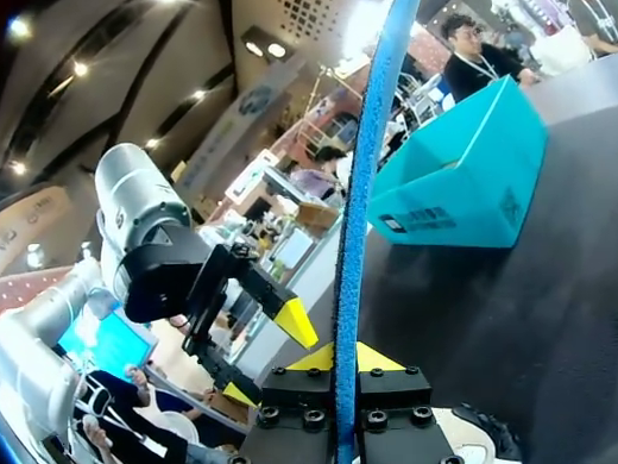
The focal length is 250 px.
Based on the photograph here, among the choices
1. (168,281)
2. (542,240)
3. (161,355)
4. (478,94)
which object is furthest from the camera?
(161,355)

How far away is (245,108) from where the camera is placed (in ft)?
19.68

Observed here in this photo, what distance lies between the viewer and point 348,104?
18.853ft

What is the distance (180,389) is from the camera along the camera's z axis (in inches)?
44.07

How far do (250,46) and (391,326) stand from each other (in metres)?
7.30

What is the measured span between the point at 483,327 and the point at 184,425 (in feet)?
5.55

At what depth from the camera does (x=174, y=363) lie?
3.11 m

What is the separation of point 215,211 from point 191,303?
6987 mm

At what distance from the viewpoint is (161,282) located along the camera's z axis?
0.17 meters

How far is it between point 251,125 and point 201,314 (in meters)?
6.82

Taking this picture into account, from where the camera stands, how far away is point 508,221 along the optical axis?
24.4 centimetres

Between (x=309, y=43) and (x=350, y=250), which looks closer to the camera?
(x=350, y=250)

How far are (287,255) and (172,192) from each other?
1122 millimetres

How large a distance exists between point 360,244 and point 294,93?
6.86 meters

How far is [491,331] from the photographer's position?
204 millimetres

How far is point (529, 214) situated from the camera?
250 mm

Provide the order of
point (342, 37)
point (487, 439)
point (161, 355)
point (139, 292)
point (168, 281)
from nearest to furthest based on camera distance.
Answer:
point (487, 439) → point (139, 292) → point (168, 281) → point (161, 355) → point (342, 37)

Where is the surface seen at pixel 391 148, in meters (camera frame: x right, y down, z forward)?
(1.539, -1.645, 4.453)

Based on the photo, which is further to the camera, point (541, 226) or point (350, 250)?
point (541, 226)

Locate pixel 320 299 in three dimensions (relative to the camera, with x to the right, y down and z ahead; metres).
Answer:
(0.033, 0.212, 0.774)

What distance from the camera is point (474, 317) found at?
0.24 m

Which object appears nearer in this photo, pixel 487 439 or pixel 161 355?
pixel 487 439

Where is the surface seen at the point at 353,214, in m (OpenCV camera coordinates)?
(0.012, -0.005, 0.065)
